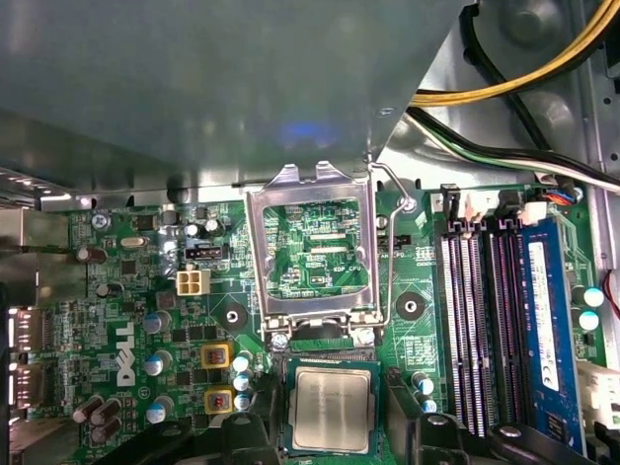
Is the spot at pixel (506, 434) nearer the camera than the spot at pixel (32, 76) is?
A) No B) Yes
A) No
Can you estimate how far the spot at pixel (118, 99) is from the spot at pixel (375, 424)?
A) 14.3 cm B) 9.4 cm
A) 14.3 cm
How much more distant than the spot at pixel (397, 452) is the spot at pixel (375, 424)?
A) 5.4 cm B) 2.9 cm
B) 2.9 cm
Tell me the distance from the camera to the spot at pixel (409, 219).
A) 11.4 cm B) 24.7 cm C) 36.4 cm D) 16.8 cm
D) 16.8 cm
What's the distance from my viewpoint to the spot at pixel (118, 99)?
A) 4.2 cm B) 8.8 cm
B) 8.8 cm
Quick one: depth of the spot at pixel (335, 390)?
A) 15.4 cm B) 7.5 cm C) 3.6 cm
A) 15.4 cm
